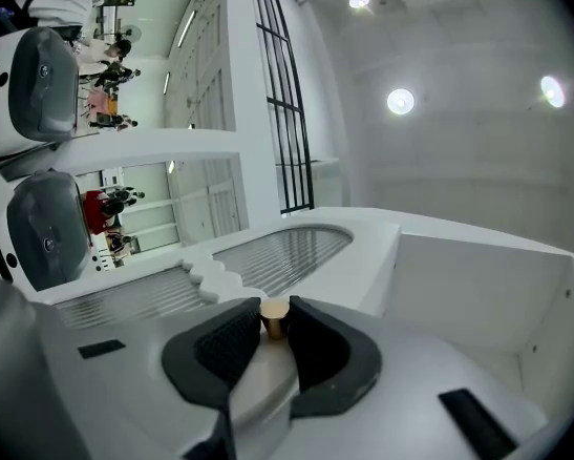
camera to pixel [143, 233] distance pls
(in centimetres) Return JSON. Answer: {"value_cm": 468.4}
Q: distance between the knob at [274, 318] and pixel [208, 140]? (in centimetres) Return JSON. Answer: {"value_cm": 147.7}
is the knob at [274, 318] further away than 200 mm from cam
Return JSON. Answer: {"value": false}
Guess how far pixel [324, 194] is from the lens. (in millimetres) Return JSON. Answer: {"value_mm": 3873}
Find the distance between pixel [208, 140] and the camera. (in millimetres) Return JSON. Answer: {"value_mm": 1134}
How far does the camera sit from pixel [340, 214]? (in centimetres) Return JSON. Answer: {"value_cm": 176.2}
